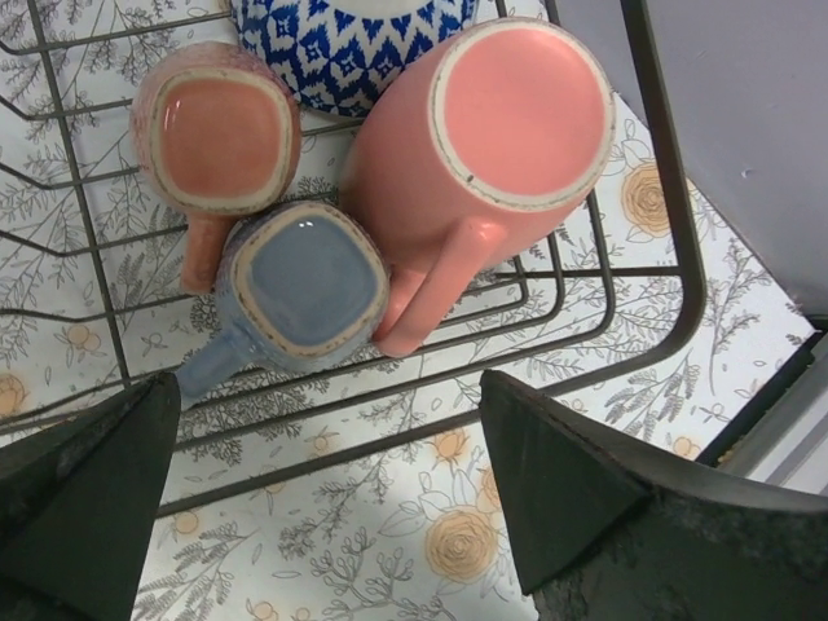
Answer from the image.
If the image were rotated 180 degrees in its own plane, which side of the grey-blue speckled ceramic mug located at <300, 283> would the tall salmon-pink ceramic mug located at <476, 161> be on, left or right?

left

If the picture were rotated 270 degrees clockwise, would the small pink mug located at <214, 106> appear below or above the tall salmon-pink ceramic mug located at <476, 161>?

below

